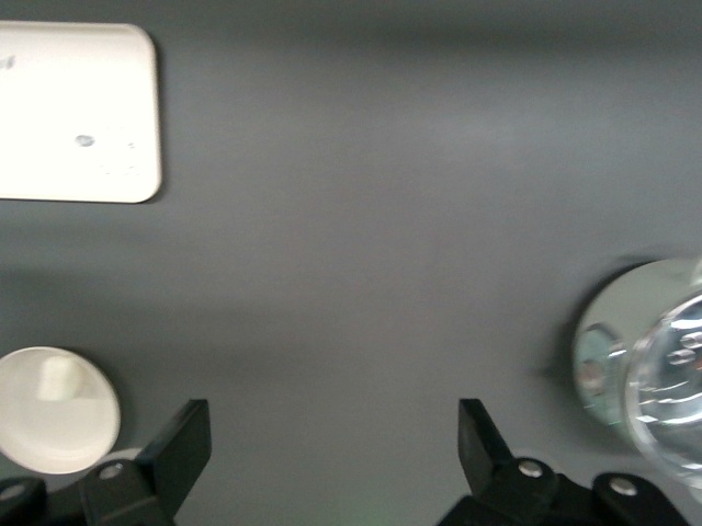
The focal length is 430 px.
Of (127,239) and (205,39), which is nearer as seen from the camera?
(205,39)

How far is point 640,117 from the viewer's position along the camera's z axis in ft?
1.760

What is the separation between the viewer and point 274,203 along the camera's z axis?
1.872 feet

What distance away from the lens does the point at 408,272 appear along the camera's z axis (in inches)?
22.89

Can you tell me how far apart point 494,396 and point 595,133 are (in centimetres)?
38.1

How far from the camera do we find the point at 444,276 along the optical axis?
22.88 inches

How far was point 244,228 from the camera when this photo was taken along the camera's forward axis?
22.75 inches

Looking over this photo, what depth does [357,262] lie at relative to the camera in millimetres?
581

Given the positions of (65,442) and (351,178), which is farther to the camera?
(65,442)

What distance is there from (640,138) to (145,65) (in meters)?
0.642

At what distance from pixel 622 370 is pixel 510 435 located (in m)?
0.213

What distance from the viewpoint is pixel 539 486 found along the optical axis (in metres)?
0.098

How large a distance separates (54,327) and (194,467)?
0.609m

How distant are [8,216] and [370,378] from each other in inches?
21.90

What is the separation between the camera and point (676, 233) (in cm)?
56.0

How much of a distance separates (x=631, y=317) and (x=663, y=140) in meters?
0.241

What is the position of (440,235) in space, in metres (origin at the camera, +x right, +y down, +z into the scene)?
(0.116, -0.040, 0.571)

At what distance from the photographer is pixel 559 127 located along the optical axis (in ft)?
1.777

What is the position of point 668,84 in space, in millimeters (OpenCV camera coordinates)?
(395, -226, 529)

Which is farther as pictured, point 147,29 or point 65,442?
point 65,442

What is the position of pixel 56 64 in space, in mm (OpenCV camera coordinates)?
(-385, -260, 544)
